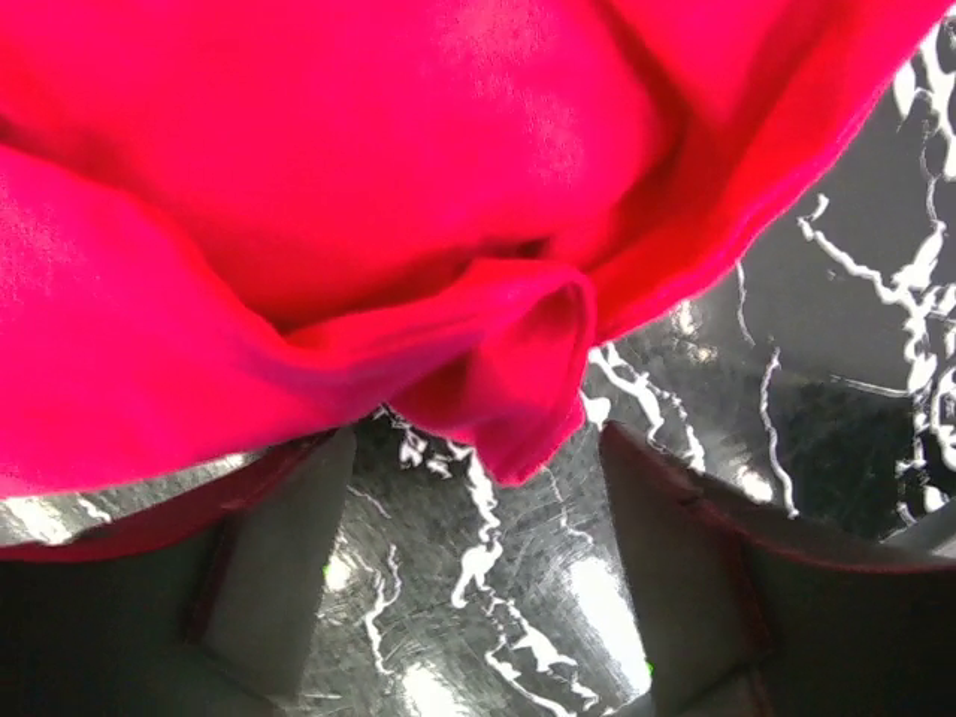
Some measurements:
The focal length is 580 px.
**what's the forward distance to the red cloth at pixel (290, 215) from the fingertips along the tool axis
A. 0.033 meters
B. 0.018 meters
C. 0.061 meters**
B.

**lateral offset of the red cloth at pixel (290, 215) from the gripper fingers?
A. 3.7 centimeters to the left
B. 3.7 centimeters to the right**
A.

